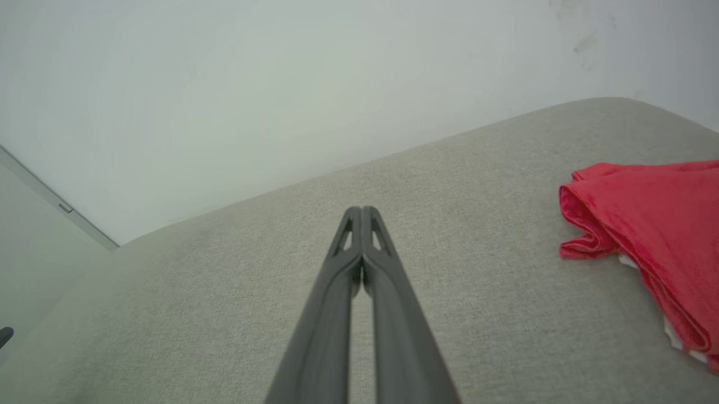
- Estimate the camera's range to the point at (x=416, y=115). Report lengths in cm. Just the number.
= 60.6
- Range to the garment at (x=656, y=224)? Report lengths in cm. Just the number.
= 17.2
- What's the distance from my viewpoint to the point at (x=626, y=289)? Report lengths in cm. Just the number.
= 18.2
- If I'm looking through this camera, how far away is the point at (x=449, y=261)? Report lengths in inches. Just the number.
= 9.8
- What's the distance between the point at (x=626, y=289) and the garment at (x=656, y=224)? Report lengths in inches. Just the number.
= 1.9
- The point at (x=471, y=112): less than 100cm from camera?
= Yes
